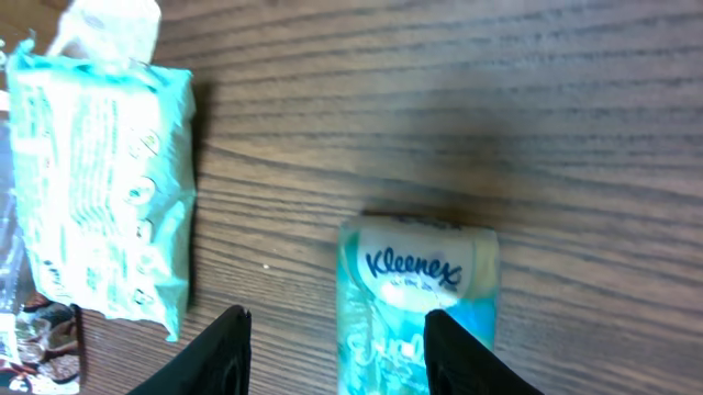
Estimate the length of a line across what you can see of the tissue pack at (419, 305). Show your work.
Physical span ≈ 5.3 cm
Opposite edges: (336, 305), (497, 305)
Apparent span = 497 - 336 = 161 px
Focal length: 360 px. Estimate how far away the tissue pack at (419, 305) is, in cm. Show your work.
Distance = focal length * physical span / apparent span = 360 * 5.3 / 161 = 11.9 cm
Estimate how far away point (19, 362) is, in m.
0.189
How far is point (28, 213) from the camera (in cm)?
14.9
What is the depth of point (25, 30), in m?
0.160
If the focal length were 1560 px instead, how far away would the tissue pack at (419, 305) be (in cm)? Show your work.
Distance = focal length * physical span / apparent span = 1560 * 5.3 / 161 = 51.4 cm
